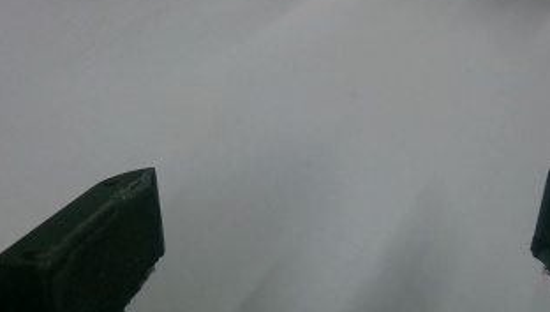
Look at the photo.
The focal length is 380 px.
- How far does the camera sit from the surface at [533, 289] in centimeters? Number only.
= 12.7
- Of the surface at [164, 260] and the surface at [531, 120], which is a longer way from the camera?
= surface at [531, 120]
- Depth estimate for the surface at [360, 219], please. In centimeters, please. Number only.
= 14.6
- What margin of depth does the surface at [233, 27] have over the surface at [57, 215] in centimeters? Number only.
= 15.2
- Tell me the distance from the viewpoint to the surface at [187, 37]. In centimeters, please. Number only.
= 21.7
